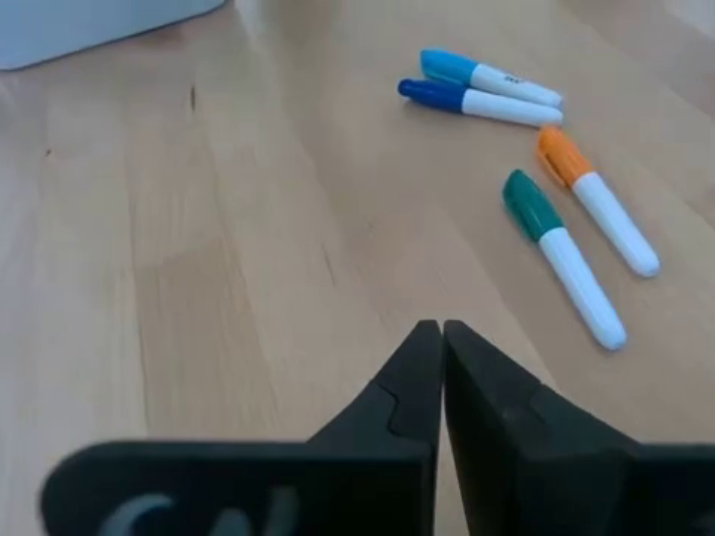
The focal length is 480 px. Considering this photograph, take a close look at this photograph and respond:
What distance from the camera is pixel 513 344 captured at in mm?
175

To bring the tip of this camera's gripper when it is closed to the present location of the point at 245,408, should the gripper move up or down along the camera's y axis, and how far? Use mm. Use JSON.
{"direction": "down", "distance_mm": 33}

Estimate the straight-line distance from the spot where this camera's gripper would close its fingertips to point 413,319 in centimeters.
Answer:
8.1

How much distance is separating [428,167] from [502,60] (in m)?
0.098

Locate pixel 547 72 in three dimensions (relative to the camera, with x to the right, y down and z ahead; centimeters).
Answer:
(10.8, -11.1, 26.5)

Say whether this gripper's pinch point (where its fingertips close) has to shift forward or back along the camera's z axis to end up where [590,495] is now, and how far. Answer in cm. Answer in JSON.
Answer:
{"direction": "back", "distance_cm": 6.6}

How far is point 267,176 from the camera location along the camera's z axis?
25.3 centimetres

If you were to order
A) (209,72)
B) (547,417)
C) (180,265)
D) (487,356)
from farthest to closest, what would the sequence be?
1. (209,72)
2. (180,265)
3. (487,356)
4. (547,417)

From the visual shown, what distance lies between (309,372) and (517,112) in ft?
0.542

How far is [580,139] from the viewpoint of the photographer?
23.0cm

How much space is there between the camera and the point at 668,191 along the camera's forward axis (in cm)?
20.2

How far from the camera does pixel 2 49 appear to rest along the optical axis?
0.354m

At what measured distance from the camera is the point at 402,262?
20.6 centimetres

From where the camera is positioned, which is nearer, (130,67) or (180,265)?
(180,265)

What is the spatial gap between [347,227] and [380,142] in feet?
0.192

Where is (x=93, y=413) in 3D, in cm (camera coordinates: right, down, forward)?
(-10.0, 5.5, 19.2)

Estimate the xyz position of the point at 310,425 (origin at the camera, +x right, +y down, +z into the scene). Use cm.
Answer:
(-1.6, 5.6, 17.3)

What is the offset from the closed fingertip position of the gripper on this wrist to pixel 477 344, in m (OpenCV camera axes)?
(0.003, -0.004, -0.018)

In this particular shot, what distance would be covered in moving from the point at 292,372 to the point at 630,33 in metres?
0.274

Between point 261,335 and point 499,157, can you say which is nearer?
point 261,335

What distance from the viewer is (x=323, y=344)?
191 millimetres

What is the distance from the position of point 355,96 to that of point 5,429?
0.743ft

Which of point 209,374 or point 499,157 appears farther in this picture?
point 499,157

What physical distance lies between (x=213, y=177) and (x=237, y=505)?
243mm

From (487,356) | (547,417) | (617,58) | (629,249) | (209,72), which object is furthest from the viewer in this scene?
(209,72)

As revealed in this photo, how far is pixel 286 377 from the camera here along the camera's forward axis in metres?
0.185

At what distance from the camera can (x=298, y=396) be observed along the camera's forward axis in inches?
7.07
